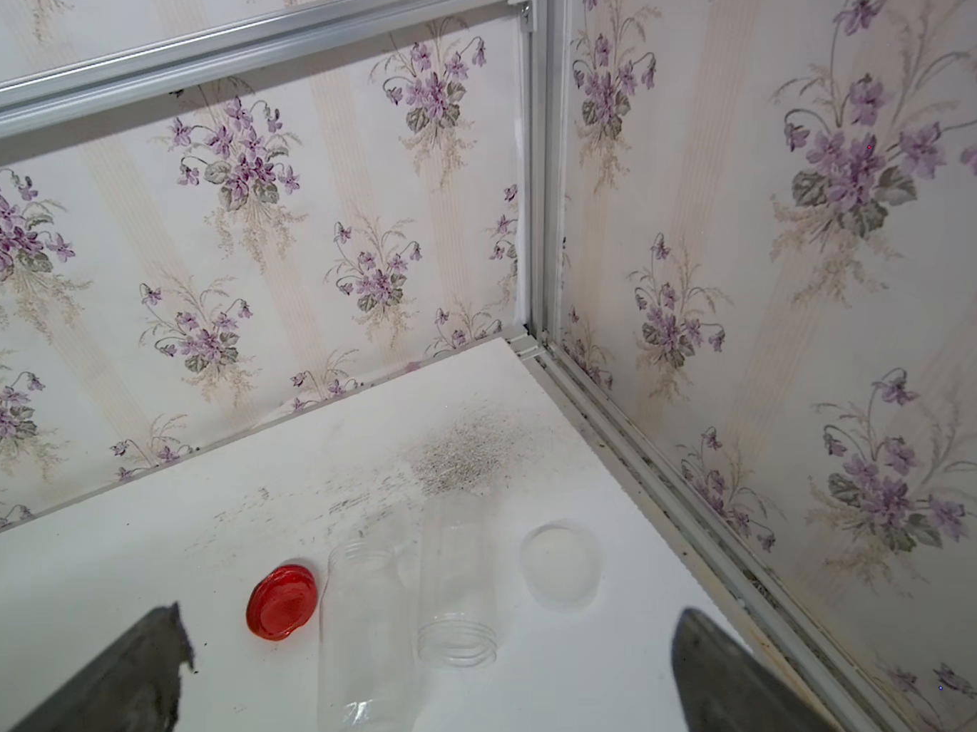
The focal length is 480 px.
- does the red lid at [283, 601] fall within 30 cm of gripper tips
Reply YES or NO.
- NO.
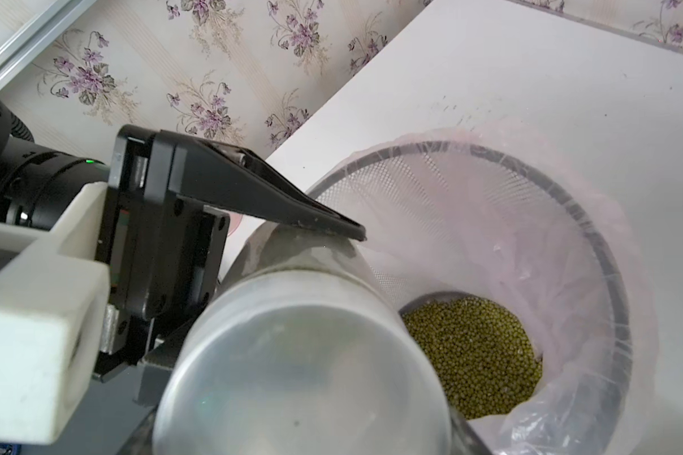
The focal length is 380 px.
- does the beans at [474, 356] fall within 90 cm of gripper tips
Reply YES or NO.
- YES.
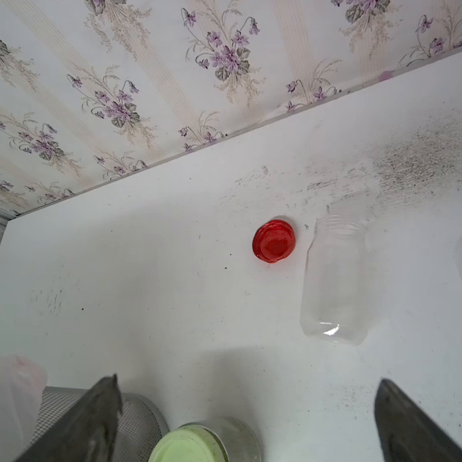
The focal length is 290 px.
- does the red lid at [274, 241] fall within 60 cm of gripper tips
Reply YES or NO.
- YES.
